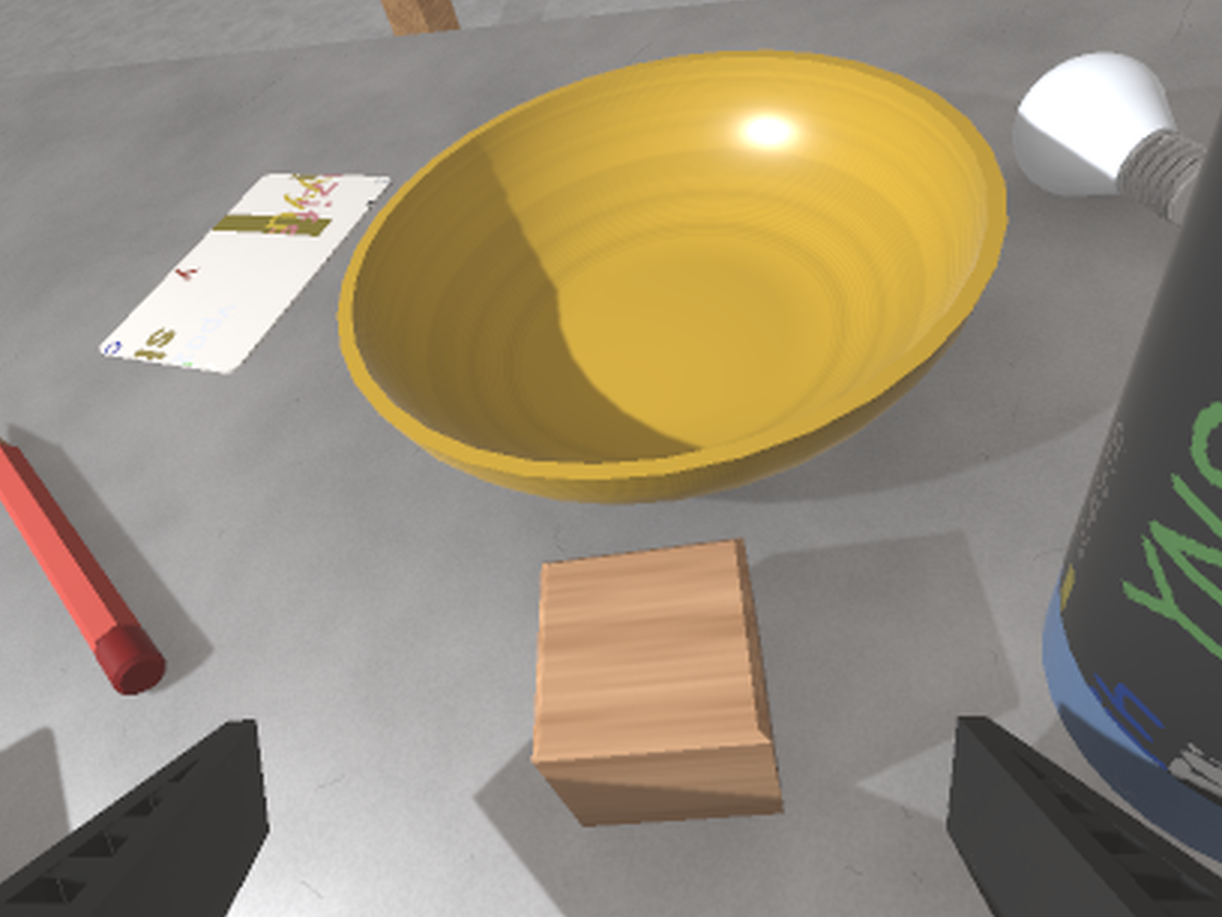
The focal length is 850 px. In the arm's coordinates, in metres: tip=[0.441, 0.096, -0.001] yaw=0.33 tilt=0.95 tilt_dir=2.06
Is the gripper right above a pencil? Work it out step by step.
Pencil: pixel (73, 570)
Going straight down, the gripper lands at: (631, 817)
Offset right in the image ≈ -0.116 m
Offset up in the image ≈ 0.054 m
Image right, in the arm's axes = (cos(yaw), sin(yaw)) = (cos(0.33), sin(0.33)) = (0.946, 0.324)
Image up, in the arm's axes = (-sin(yaw), cos(yaw)) = (-0.324, 0.946)
Move = offset right × image right + offset up × image up = -0.116 × (0.946, 0.324) + 0.054 × (-0.324, 0.946) = (-0.127, 0.013) m
New position = tip + move = (0.441, 0.096) + (-0.127, 0.013) = (0.314, 0.109) m
Length of the move = √((-0.127)² + 0.013²) = 0.128 m
Lined up (within 0.02 m)? 0.128 ≥ 0.02, so no
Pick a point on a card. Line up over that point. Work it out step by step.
Card: pixel (247, 271)
Going straight down, the gripper lands at: (631, 817)
Offset right in the image ≈ -0.111 m
Offset up in the image ≈ 0.163 m
Image right, in the arm's axes = (cos(yaw), sin(yaw)) = (cos(0.33), sin(0.33)) = (0.946, 0.324)
Image up, in the arm's axes = (-sin(yaw), cos(yaw)) = (-0.324, 0.946)
Move = offset right × image right + offset up × image up = -0.111 × (0.946, 0.324) + 0.163 × (-0.324, 0.946) = (-0.158, 0.118) m
New position = tip + move = (0.441, 0.096) + (-0.158, 0.118) = (0.283, 0.214) m
Length of the move = √((-0.158)² + 0.118²) = 0.197 m
Lined up before the move (within 0.02 m)? 0.197 ≥ 0.02, so no
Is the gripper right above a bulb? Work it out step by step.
Bulb: pixel (1106, 136)
Going straight down, the gripper lands at: (631, 817)
Offset right in the image ≈ 0.104 m
Offset up in the image ≈ 0.118 m
Image right, in the arm's axes = (cos(yaw), sin(yaw)) = (cos(0.33), sin(0.33)) = (0.946, 0.324)
Image up, in the arm's axes = (-sin(yaw), cos(yaw)) = (-0.324, 0.946)
Move = offset right × image right + offset up × image up = 0.104 × (0.946, 0.324) + 0.118 × (-0.324, 0.946) = (0.060, 0.145) m
New position = tip + move = (0.441, 0.096) + (0.060, 0.145) = (0.501, 0.241) m
Length of the move = √(0.060² + 0.145²) = 0.157 m
Lined up (within 0.02 m)? 0.157 ≥ 0.02, so no
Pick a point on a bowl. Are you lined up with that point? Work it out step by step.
Bowl: pixel (675, 274)
Going straight down, the gripper lands at: (631, 817)
Offset right in the image ≈ 0.014 m
Offset up in the image ≈ 0.121 m
Image right, in the arm's axes = (cos(yaw), sin(yaw)) = (cos(0.33), sin(0.33)) = (0.946, 0.324)
Image up, in the arm's axes = (-sin(yaw), cos(yaw)) = (-0.324, 0.946)
Move = offset right × image right + offset up × image up = 0.014 × (0.946, 0.324) + 0.121 × (-0.324, 0.946) = (-0.026, 0.119) m
New position = tip + move = (0.441, 0.096) + (-0.026, 0.119) = (0.415, 0.215) m
Length of the move = √((-0.026)² + 0.119²) = 0.122 m
Lined up (within 0.02 m)? 0.122 ≥ 0.02, so no
